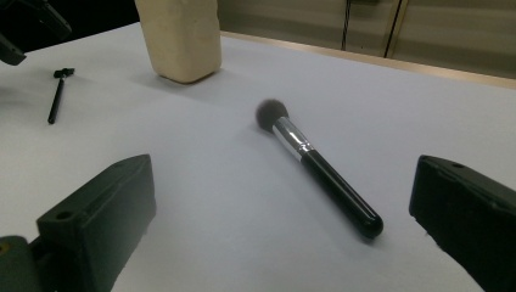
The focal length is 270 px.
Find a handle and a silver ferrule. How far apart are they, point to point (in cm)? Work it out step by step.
Handle: pixel (366, 220), depth ≈ 16.6 cm
Silver ferrule: pixel (292, 139), depth ≈ 23.2 cm
Offset in the image plane ≈ 6.5 cm
Depth offset = 23.2 - 16.6 = 6.6 cm
Distance = √(offset in the image plane² + depth offset²) = √(6.5² + 6.6²) = 9.3 cm
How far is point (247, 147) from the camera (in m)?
0.248
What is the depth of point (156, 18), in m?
0.311
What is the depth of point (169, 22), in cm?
30.4
